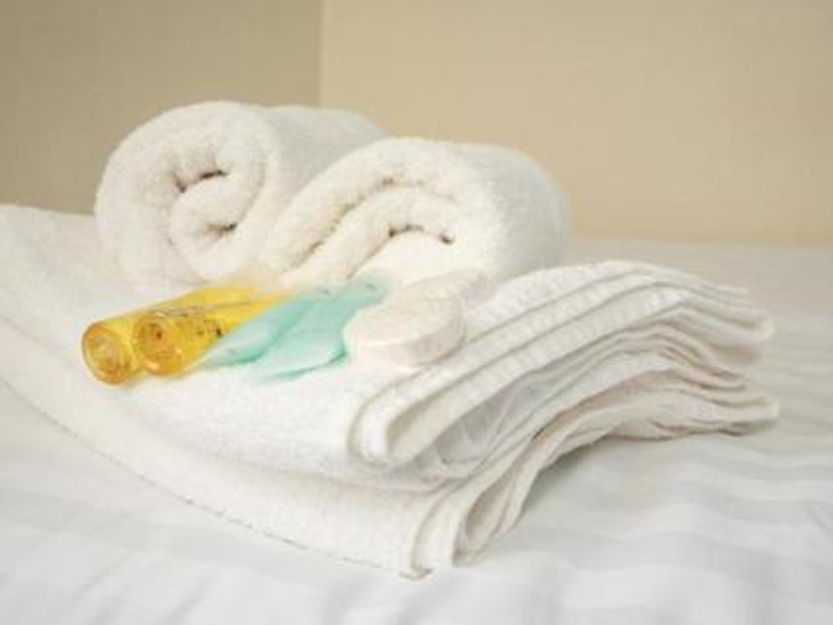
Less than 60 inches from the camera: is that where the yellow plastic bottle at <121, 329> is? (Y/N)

Y

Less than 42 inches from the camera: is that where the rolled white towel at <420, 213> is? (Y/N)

Y

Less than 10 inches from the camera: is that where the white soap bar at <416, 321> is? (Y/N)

N

